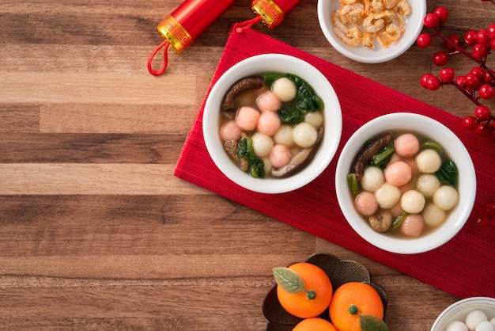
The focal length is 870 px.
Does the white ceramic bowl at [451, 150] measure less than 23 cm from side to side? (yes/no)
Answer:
Yes
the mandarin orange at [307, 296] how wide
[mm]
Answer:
Around 47 mm across.
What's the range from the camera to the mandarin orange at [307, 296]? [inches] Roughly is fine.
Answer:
Roughly 29 in.
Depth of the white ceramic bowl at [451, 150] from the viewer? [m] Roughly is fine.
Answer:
Somewhere near 0.72 m.
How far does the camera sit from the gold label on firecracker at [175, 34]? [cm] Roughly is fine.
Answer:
Depth: 78 cm.
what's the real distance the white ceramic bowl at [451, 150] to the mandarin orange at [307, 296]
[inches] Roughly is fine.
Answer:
They're about 7 in apart.
